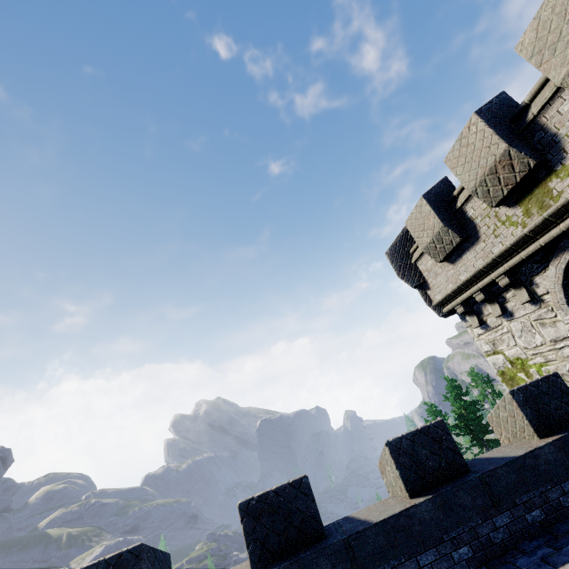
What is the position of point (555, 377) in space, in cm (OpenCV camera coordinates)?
(598, 205, 629)

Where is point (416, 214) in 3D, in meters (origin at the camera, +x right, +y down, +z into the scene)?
(4.23, -2.24, 9.12)

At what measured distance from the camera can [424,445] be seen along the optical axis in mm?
5605

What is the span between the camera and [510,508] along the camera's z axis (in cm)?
496

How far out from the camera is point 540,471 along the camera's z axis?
5.22 metres

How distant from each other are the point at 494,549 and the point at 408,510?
1.44 m

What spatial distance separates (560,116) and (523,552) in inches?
300

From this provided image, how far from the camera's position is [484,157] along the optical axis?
6434 mm

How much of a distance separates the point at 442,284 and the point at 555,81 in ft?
19.5

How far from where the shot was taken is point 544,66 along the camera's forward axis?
4.97 m

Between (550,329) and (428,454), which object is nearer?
(428,454)

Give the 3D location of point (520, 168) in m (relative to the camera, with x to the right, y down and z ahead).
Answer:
(4.95, -2.43, 5.96)

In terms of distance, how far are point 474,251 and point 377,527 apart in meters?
7.08

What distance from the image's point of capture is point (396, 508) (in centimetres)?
504

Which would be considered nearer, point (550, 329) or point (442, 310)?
point (550, 329)

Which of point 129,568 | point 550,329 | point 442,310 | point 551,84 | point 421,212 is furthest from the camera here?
point 442,310

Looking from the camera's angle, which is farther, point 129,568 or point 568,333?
point 568,333

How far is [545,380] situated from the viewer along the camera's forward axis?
6.24m

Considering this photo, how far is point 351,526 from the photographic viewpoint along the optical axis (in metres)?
5.01

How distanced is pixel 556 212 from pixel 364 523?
708cm

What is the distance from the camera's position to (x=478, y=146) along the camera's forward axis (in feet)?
21.3

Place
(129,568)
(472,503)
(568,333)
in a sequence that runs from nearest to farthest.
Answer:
(129,568)
(472,503)
(568,333)

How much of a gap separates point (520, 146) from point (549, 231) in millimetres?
1956
